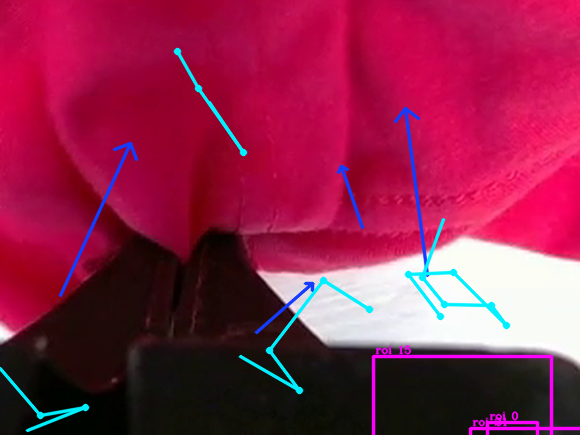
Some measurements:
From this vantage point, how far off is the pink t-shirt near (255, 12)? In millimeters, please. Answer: 102 mm
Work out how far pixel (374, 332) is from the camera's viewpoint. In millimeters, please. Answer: 177 mm
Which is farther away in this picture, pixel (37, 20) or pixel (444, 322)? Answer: pixel (444, 322)
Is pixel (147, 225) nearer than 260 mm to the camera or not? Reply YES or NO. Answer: YES
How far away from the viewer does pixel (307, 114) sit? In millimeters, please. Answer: 111 mm
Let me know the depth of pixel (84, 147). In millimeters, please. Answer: 108 mm
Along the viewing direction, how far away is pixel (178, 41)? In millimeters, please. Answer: 104 mm
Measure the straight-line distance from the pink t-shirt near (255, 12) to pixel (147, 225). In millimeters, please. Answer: 36 mm
